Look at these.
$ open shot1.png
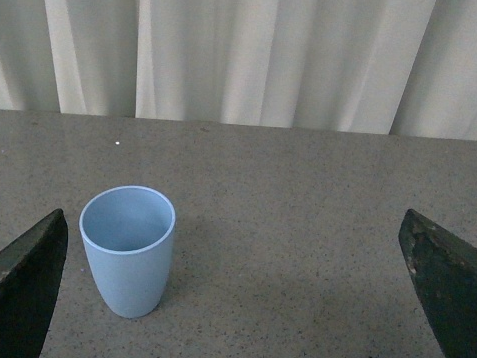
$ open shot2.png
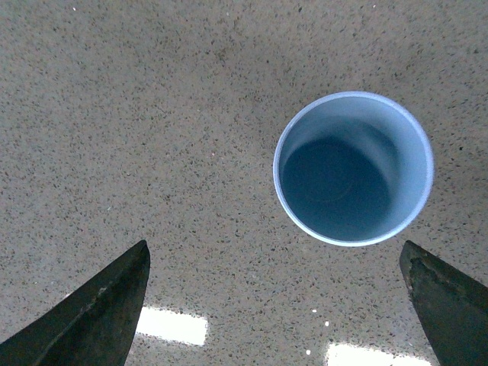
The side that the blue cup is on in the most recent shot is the right.
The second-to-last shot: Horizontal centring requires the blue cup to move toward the right.
